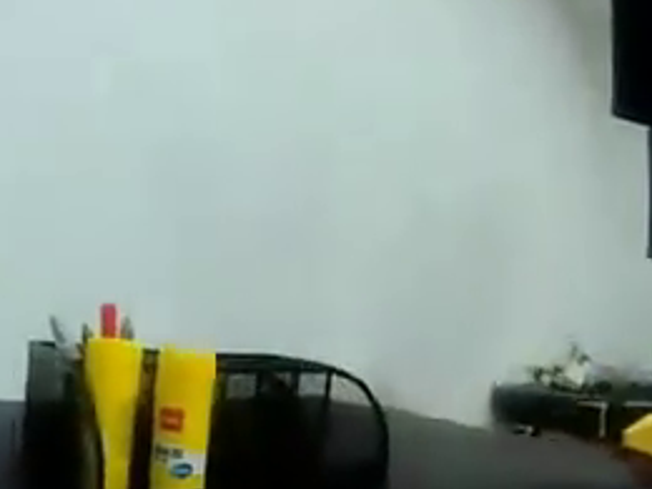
Who's farther from the camera here, the point at (317, 61) or the point at (600, 176)? Format: JSON
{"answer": "point at (600, 176)"}
Calculate the distance from the point at (272, 121) to the point at (317, 61). (Unit: m) Format: JSON
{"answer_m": 0.17}
Tell me the distance from the camera to the point at (648, 324). (Unit: m) Format: JSON
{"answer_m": 2.24}
how far away is the point at (272, 121) from the camera in this shot
(Unit: m) Format: JSON
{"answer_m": 0.86}
